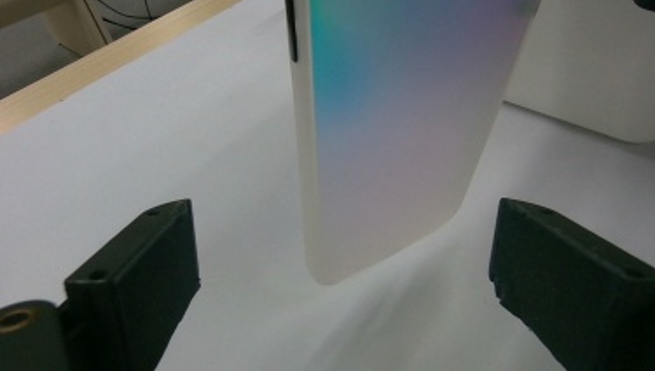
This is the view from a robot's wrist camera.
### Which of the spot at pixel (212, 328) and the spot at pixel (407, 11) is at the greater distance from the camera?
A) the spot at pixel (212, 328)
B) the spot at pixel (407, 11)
A

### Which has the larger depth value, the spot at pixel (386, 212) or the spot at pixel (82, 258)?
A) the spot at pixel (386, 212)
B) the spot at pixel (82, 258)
B

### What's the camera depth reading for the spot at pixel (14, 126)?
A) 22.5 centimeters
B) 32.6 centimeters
B

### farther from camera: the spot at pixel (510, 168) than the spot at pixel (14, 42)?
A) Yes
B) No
B

